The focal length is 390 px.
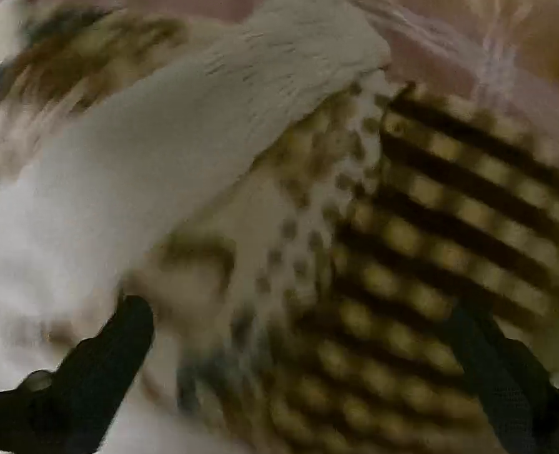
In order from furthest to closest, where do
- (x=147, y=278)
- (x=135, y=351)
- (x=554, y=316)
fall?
(x=147, y=278)
(x=554, y=316)
(x=135, y=351)

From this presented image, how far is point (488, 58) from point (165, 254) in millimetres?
263

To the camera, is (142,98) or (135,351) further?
(142,98)

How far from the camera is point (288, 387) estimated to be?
0.810 feet

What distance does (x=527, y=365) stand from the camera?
7.3 centimetres

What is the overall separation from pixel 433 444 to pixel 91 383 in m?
0.231

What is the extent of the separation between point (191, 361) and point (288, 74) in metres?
0.210

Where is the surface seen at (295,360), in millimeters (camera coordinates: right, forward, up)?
(9, 247, -89)

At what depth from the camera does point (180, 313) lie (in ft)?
0.852

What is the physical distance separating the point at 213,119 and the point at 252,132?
3.0cm

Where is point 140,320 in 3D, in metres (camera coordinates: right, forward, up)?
(-0.041, 0.107, -0.028)

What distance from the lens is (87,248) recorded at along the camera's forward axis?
277 mm

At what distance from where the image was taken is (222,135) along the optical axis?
0.811ft

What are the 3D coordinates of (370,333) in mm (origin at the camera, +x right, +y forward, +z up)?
(56, 231, -68)

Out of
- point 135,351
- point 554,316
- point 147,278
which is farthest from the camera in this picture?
point 147,278

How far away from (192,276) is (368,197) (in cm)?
12.8

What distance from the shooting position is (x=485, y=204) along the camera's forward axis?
21.3 centimetres

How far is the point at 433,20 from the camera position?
225 millimetres

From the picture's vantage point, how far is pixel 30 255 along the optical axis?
0.980 ft

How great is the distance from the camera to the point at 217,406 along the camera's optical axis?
25.8cm

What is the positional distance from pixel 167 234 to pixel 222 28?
0.156 meters

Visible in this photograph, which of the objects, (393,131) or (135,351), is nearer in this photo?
(135,351)
